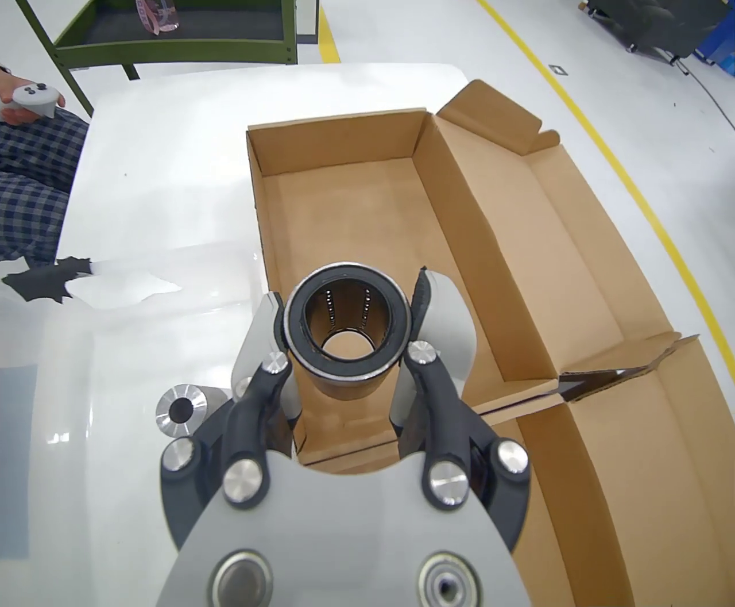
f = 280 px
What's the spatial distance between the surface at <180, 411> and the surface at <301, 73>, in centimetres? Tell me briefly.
The surface at <301, 73> lies at a distance from the surface at <180, 411> of about 48.8 centimetres.
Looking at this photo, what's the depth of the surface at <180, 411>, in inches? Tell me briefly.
The z-distance from the camera to the surface at <180, 411> is 7.8 inches.
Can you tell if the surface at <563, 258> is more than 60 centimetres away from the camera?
Nope
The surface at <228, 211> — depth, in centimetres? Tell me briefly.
The distance from the camera to the surface at <228, 211> is 32.1 centimetres.
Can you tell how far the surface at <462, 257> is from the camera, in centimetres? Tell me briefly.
Along the camera's viewing axis, the surface at <462, 257> is 30.3 centimetres out.
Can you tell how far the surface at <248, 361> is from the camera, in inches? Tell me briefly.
Measured from the camera, the surface at <248, 361> is 3.8 inches away.
